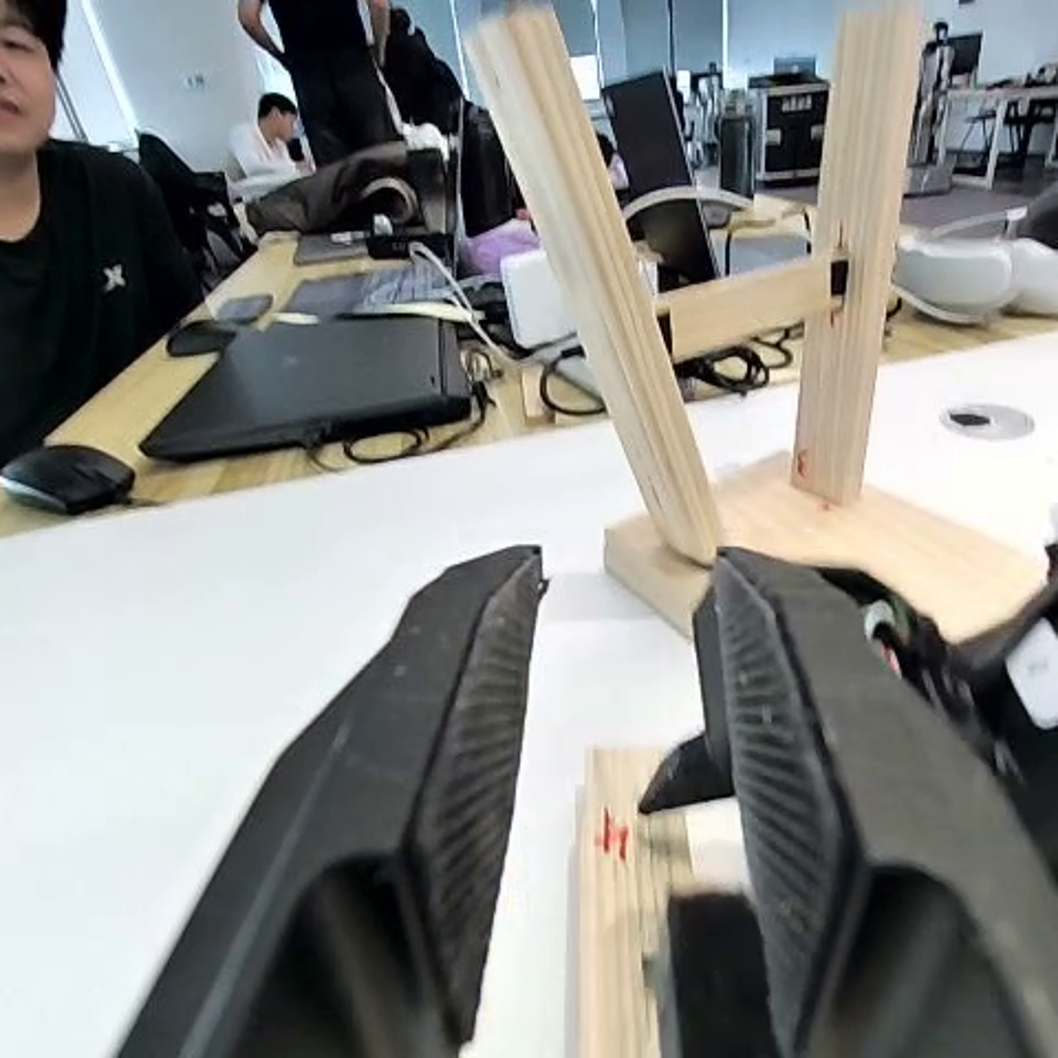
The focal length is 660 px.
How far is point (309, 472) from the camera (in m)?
0.517
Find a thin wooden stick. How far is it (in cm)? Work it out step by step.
Pixel: (878, 49)
Endpoints: (813, 246), (892, 256)
Size in pixels = √((892 − 813)² + (256 − 246)²) = 80 px
Actual size ≈ 3.7 cm
Distance = focal length × actual size / size in pixels = 660 × 3.7 / 80 = 30.5 cm
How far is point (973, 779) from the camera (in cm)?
5.9
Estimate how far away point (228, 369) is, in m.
0.677
